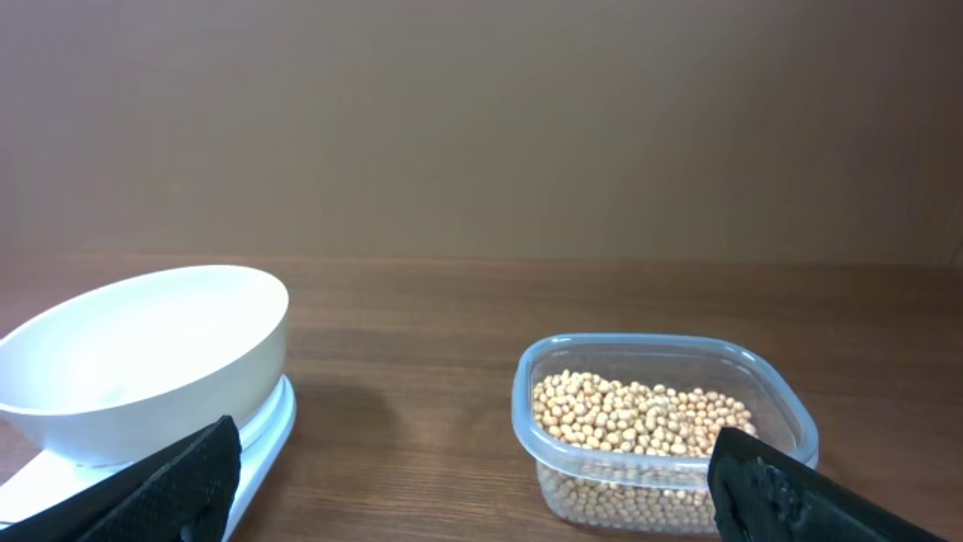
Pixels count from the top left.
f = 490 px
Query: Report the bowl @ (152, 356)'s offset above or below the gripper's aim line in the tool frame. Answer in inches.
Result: 5.4 inches down
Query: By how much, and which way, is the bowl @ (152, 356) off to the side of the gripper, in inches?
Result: 9.6 inches to the left
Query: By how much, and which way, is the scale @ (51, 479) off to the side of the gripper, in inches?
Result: 10.4 inches to the left
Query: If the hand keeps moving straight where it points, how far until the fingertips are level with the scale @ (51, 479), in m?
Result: 0.146 metres
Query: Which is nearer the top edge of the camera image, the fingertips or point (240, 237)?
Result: point (240, 237)
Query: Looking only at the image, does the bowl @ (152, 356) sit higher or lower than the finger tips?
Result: higher
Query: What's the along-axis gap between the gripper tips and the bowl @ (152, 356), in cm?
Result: 23.0 centimetres
